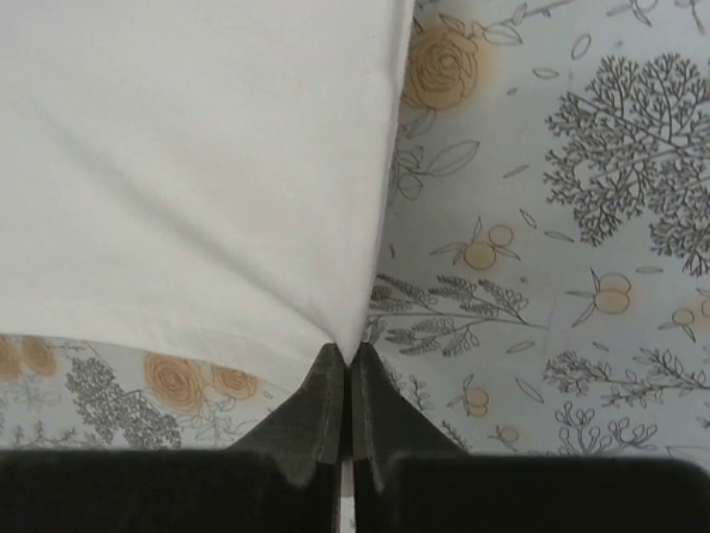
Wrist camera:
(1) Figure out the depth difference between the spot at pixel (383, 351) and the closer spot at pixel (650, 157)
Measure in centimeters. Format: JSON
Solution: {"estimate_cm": 6.1}
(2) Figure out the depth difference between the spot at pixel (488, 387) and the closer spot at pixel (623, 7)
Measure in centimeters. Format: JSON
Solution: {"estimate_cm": 5.6}
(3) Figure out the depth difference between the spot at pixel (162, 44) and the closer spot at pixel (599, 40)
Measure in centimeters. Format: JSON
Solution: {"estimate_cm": 4.9}
